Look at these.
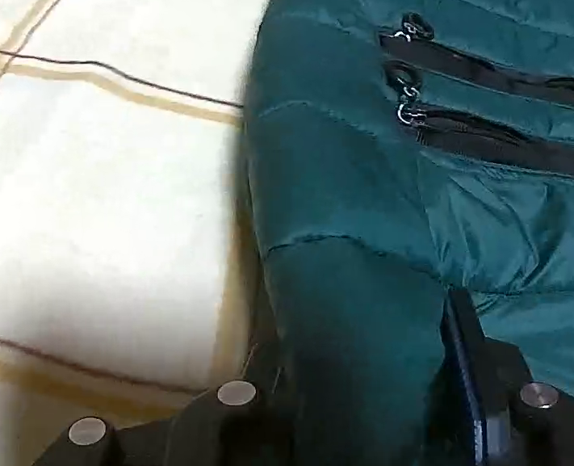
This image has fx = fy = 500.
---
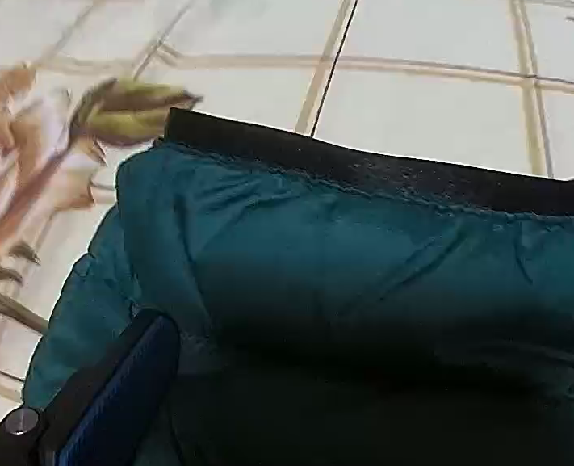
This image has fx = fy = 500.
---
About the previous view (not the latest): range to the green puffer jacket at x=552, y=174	14.6 cm
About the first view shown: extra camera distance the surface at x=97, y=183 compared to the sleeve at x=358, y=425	5.1 cm
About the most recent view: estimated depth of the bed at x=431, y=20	26.7 cm
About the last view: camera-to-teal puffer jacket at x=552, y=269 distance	10.5 cm
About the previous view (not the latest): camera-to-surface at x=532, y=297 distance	12.3 cm
